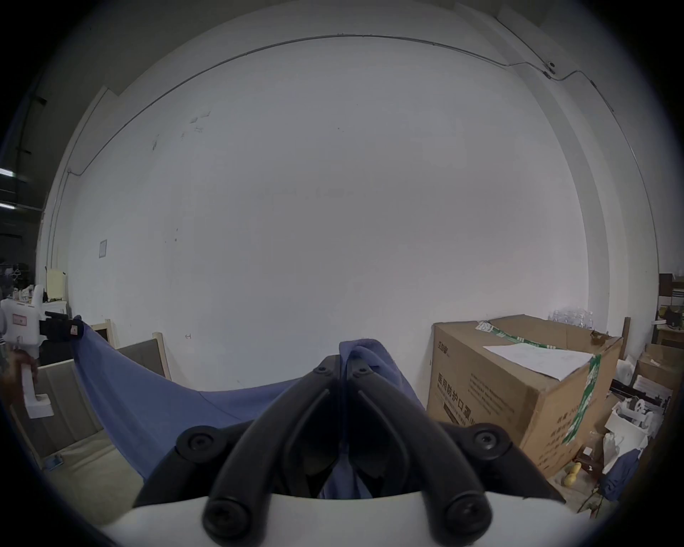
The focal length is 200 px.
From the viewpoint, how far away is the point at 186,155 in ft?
3.018

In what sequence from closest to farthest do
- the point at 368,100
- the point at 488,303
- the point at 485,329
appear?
the point at 485,329
the point at 488,303
the point at 368,100

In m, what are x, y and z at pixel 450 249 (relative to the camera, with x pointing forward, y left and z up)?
(0.801, -0.474, 0.109)

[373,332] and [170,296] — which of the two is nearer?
[373,332]

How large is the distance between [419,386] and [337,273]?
0.646 m

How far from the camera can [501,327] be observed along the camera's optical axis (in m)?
0.638

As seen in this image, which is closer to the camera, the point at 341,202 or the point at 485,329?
the point at 485,329

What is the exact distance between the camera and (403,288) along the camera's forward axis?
0.817 m

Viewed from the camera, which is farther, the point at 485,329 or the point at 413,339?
the point at 413,339

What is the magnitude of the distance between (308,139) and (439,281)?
91.5 centimetres

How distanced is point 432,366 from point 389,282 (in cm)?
43.6

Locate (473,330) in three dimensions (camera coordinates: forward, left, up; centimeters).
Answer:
(64.5, -50.2, -21.5)

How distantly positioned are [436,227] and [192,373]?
150.7cm

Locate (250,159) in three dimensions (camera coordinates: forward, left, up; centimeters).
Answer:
(88.2, 47.7, 60.1)

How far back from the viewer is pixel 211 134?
2.997ft

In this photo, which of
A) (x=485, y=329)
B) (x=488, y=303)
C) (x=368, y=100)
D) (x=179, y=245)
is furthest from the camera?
(x=179, y=245)

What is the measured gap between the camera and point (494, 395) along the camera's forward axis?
334 millimetres

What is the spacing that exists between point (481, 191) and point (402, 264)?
0.565m

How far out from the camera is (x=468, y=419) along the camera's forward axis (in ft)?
1.369

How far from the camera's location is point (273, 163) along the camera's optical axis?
0.871 m

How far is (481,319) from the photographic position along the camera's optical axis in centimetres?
78.4

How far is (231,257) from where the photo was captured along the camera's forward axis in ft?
2.869

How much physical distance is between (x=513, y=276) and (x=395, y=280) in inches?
24.90
